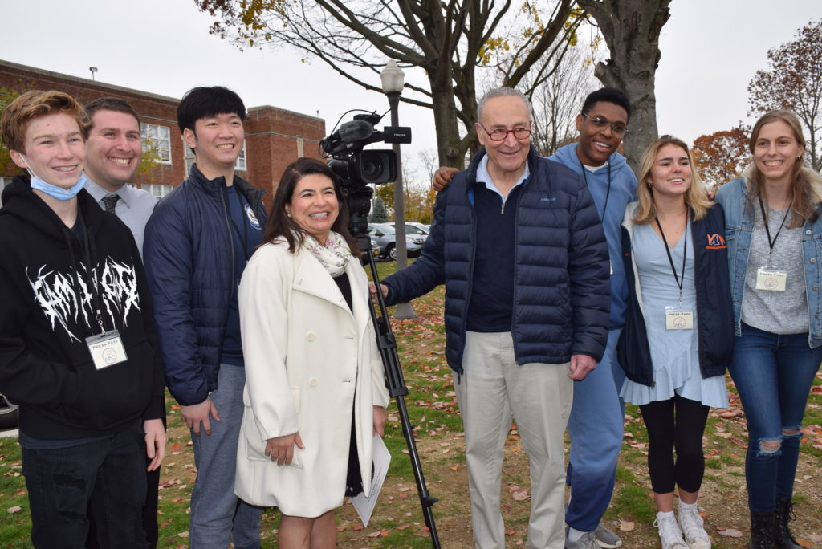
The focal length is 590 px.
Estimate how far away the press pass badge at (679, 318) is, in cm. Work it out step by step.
Endpoints: (665, 318), (693, 318)
Real size ≈ 14.5 cm
Apparent size = 693 − 665 = 28 px
Depth = focal length × real size ÷ apparent size = 590 × 14.5 ÷ 28 = 305.5 cm
